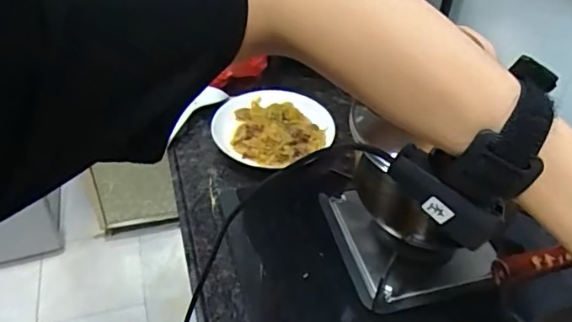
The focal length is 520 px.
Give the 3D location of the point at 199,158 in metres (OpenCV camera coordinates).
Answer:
(-0.136, -0.003, 0.830)

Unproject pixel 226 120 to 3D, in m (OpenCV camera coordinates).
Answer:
(-0.099, -0.067, 0.870)

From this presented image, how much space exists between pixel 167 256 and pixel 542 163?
4.591ft

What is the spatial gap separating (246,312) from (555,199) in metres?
0.46

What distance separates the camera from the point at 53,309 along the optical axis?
4.857 feet

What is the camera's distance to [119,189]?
148.2 centimetres

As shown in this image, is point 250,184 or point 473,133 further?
point 250,184

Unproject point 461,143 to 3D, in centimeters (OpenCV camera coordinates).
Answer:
(8.5, -0.8, 25.3)

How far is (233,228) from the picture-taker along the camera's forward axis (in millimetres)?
733

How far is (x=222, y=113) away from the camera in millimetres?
879

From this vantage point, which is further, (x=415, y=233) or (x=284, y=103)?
(x=284, y=103)

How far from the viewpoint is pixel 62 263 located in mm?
1565

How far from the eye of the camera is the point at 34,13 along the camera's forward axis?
0.21 meters

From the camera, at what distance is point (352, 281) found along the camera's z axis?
0.66m

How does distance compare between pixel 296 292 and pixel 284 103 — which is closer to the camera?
pixel 296 292

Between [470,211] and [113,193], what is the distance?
134.7cm

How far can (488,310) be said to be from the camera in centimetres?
63.0

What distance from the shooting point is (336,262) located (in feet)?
2.24

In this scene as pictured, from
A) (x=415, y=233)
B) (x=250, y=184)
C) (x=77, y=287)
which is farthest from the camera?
(x=77, y=287)

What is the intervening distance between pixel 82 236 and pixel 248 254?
107.0 centimetres

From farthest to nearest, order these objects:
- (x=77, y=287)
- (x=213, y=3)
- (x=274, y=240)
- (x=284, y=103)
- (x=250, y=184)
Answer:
(x=77, y=287), (x=284, y=103), (x=250, y=184), (x=274, y=240), (x=213, y=3)

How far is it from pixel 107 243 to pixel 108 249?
0.03 meters

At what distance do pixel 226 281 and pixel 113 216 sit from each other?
1.00m
